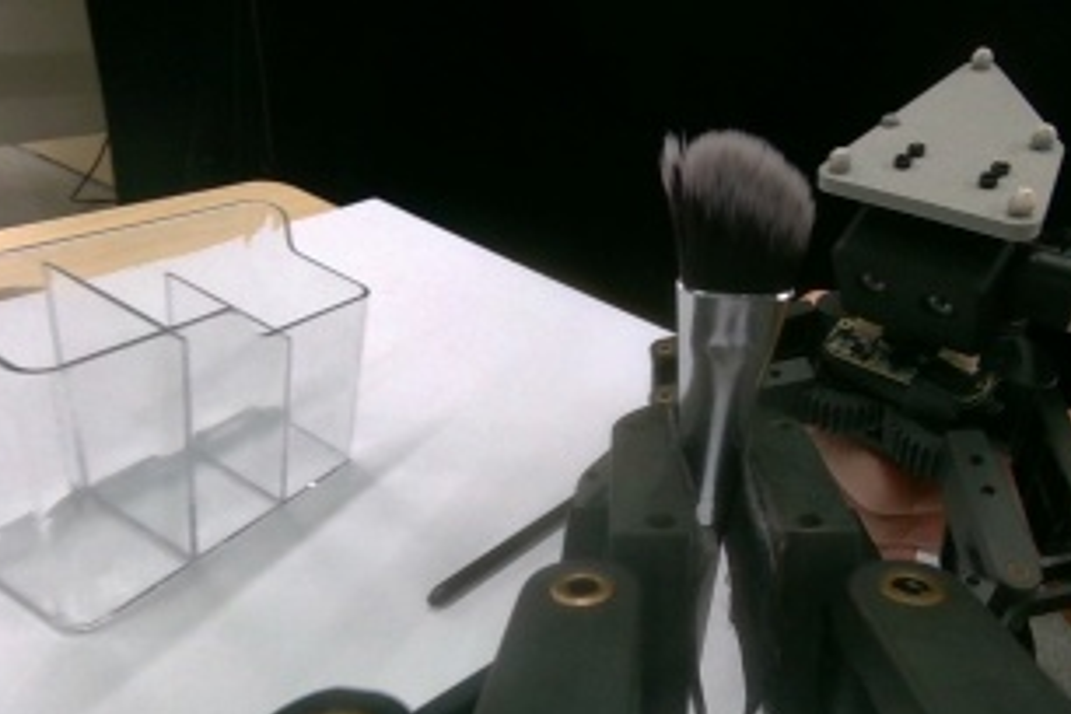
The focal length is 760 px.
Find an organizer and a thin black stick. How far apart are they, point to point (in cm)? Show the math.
Organizer: at (127, 358), depth: about 20.6 cm
Thin black stick: at (488, 565), depth: about 30.7 cm
Offset in the image plane: about 11.0 cm
Depth offset = 30.7 - 20.6 = 10.1 cm
Distance = sqrt(offset in the image plane^2 + depth offset^2) = sqrt(11.0^2 + 10.1^2) = 14.9 cm
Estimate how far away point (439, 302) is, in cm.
47.8
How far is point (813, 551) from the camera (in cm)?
7.4
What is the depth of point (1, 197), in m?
1.528
